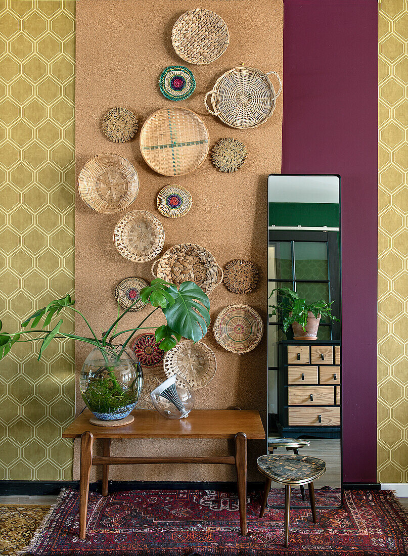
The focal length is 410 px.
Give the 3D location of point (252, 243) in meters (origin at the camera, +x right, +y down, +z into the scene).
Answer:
(0.30, -0.21, 2.54)

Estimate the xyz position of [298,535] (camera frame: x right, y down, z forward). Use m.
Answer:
(0.48, 1.31, 2.08)

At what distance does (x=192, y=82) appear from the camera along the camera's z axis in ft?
8.19

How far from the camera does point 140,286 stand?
8.21ft

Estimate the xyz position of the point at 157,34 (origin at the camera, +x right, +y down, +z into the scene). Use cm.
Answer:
(-28, -149, 251)

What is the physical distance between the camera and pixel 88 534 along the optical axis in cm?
210

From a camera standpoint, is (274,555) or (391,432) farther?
(391,432)

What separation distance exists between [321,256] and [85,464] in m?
1.74

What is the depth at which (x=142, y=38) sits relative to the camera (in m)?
2.52

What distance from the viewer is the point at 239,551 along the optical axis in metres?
1.95

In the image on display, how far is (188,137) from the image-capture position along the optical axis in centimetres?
250

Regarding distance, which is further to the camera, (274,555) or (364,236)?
(364,236)

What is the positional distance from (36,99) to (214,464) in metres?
2.51

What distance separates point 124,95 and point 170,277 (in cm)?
116

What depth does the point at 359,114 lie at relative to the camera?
2.57 m

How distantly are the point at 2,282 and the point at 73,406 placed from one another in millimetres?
892

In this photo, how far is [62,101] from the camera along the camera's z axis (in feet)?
8.39

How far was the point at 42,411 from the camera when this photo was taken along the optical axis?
8.38 feet

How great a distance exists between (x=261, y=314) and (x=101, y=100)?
1646mm

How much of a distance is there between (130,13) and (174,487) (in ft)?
9.57
